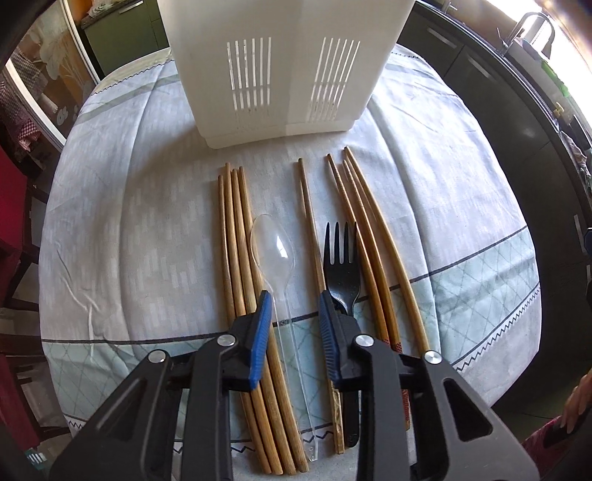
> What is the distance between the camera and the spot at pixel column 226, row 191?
0.157 metres
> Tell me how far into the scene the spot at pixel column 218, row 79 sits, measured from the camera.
0.103 metres
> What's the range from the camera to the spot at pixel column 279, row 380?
0.125 metres
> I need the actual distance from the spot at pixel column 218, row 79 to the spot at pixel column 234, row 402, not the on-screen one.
0.202 metres
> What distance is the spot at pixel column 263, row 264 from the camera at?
0.147 metres
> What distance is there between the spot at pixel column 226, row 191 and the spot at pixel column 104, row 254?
0.116 metres
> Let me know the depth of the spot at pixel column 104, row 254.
0.136 metres
